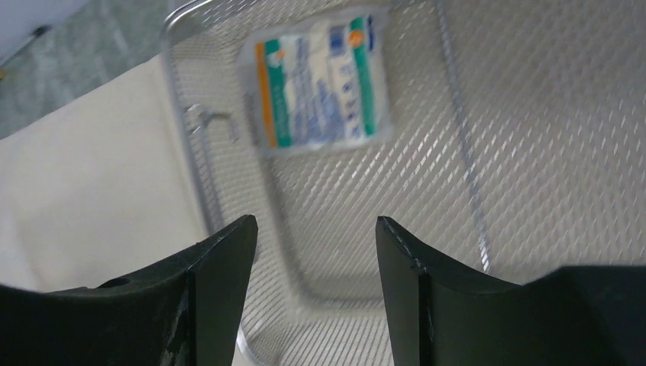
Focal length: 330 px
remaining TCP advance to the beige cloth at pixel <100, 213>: 12.5 cm
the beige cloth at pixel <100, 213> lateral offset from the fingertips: left 24.9 cm
